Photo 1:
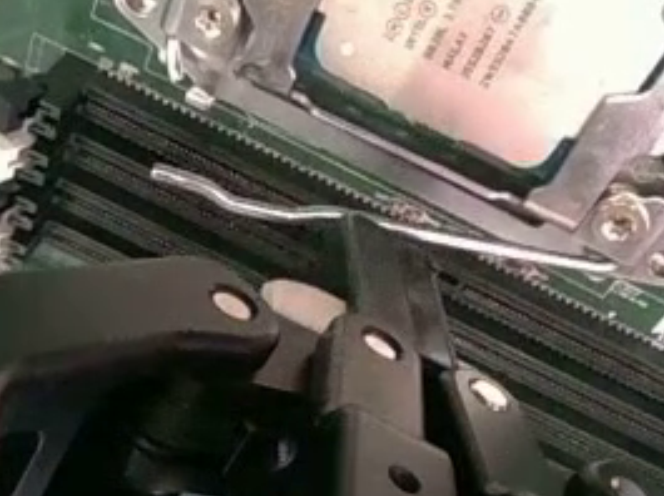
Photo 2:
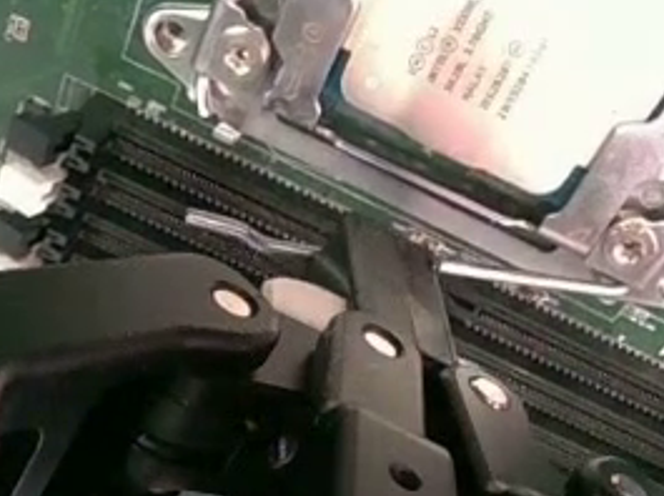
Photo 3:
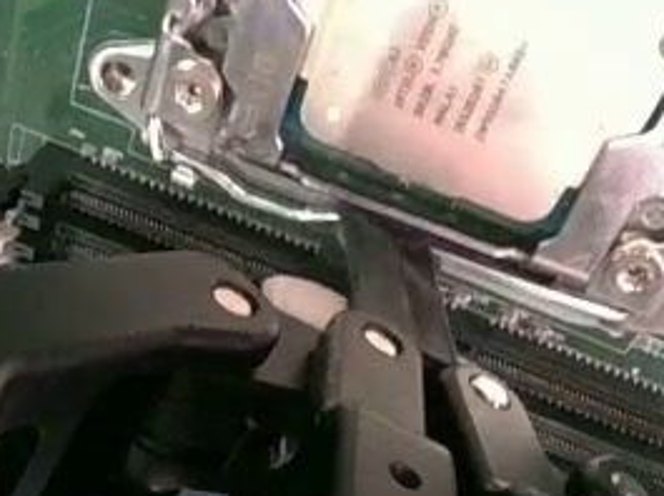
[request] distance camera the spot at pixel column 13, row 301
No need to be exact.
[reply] The distance from the camera to the spot at pixel column 13, row 301 is 4 inches.
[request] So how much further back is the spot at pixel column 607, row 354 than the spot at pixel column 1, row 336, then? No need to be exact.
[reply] Along the optical axis, the spot at pixel column 607, row 354 is offset behind the spot at pixel column 1, row 336 by 3 inches.
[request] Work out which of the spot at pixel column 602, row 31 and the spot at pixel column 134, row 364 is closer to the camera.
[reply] The nearer to the camera, of the spot at pixel column 602, row 31 and the spot at pixel column 134, row 364, is the spot at pixel column 134, row 364.
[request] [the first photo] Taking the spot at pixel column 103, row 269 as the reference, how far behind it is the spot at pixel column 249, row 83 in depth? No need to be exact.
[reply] Seen from the camera, the spot at pixel column 249, row 83 lies further off than the spot at pixel column 103, row 269 by about 2 inches.
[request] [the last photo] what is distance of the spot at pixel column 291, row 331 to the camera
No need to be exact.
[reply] The camera sees the spot at pixel column 291, row 331 at a depth of 5 inches.
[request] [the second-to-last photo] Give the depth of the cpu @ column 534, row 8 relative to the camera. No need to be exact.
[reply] The camera sees the cpu @ column 534, row 8 at a depth of 6 inches.
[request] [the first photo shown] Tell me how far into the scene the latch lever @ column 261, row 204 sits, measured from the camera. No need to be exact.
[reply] Seen from the camera, the latch lever @ column 261, row 204 lies at a depth of 7 inches.
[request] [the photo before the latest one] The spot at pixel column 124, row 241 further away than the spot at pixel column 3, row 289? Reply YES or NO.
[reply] YES
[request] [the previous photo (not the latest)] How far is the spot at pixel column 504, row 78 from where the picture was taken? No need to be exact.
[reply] Measured from the camera, the spot at pixel column 504, row 78 is 6 inches away.
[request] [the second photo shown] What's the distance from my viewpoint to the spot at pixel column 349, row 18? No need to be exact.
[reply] The camera depth at the spot at pixel column 349, row 18 is 6 inches.
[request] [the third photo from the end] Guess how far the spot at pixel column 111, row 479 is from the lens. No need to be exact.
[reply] The distance from the camera to the spot at pixel column 111, row 479 is 4 inches.
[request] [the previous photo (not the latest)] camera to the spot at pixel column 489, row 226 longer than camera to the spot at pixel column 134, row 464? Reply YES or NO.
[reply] YES
